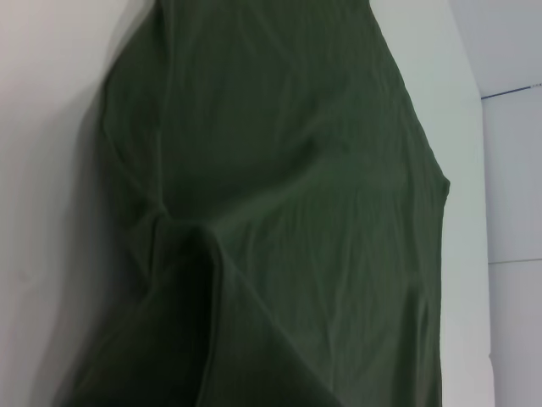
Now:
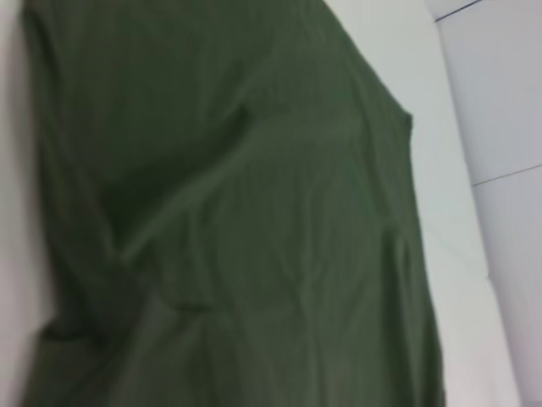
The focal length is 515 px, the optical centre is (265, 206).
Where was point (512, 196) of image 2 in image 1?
[528, 282]
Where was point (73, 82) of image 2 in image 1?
[183, 82]
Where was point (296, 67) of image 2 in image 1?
[360, 113]
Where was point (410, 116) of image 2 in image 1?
[447, 183]
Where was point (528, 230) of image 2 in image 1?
[538, 318]
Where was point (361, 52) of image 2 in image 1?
[415, 113]
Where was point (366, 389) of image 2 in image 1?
out of view
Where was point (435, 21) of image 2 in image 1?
[481, 98]
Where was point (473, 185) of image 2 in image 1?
[490, 263]
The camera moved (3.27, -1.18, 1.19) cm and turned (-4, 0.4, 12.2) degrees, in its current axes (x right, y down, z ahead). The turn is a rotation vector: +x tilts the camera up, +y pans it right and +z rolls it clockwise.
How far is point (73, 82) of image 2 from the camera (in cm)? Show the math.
Same point in image 1: (183, 82)
Lens distortion: small
Corrected for the turn = (183, 82) rotated by (4, -0.4, -12.2) degrees = (149, 64)
Disparity in x = 149 - 73 = 76 px
Pixels from centre = 149 - 265 = -116 px
Depth = (focal length * move right - pixels from centre * move ahead) / disparity = (515 * 3.27 - (-116) * 1.19) / 76 = (1684.05 - (-138.04)) / 76 = 1822.09 / 76 = 24.0 cm
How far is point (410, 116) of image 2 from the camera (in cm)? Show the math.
Same point in image 1: (447, 183)
Lens distortion: small
Corrected for the turn = (447, 183) rotated by (4, -0.4, -12.2) degrees = (432, 109)
Disparity in x = 432 - 410 = 22 px
Pixels from centre = 432 - 265 = 167 px
Depth = (focal length * move right - pixels from centre * move ahead) / disparity = (515 * 3.27 - 167 * 1.19) / 22 = (1684.05 - 198.73) / 22 = 1485.32 / 22 = 67.5 cm
